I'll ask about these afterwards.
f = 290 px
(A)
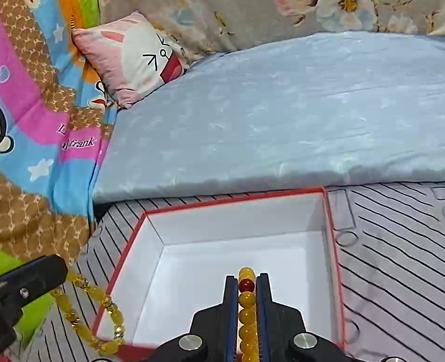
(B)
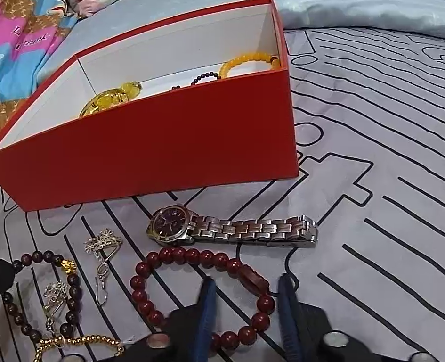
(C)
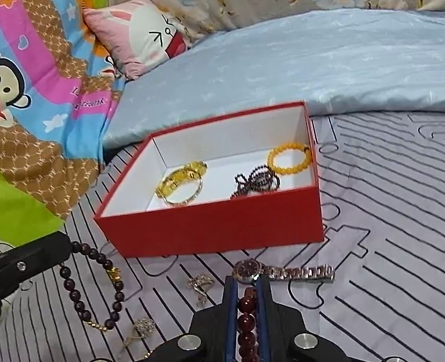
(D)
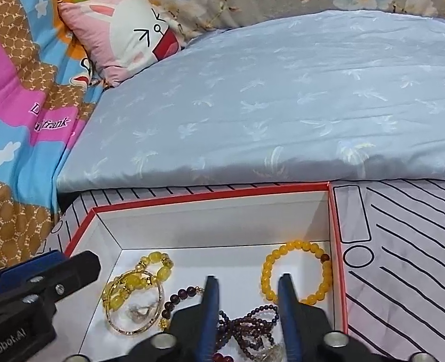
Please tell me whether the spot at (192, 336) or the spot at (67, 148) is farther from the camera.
spot at (67, 148)
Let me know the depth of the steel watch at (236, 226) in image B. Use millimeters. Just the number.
146
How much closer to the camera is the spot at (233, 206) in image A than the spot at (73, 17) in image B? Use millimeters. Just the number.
372
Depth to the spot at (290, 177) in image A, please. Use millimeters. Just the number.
402
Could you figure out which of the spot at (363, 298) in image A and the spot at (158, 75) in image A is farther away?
spot at (158, 75) in image A
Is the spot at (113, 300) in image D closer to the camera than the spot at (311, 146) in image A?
yep
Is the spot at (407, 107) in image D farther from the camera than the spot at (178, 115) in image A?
nope
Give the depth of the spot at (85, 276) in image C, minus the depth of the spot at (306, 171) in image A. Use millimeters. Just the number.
-76
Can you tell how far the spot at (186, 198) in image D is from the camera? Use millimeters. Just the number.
246
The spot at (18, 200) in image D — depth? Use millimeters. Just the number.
432
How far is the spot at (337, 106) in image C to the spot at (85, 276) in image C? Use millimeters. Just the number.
431
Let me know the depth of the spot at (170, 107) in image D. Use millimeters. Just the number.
508
